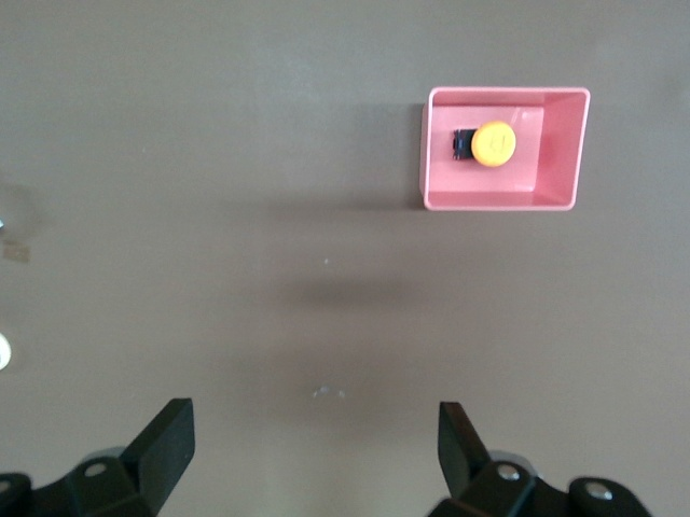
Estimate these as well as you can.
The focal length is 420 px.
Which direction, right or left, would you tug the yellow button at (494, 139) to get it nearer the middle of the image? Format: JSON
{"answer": "left"}
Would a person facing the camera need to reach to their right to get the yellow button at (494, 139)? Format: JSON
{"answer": "no"}
